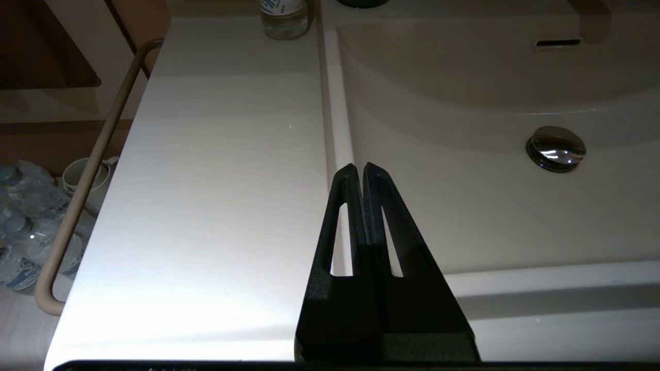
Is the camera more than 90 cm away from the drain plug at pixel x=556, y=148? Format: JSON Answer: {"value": false}
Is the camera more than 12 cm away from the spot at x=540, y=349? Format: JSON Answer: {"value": true}
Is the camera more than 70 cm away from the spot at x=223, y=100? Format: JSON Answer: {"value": false}
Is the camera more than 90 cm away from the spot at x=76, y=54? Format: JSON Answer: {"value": false}
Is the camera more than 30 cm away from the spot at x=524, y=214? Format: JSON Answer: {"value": true}
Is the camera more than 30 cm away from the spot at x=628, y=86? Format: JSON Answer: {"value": true}
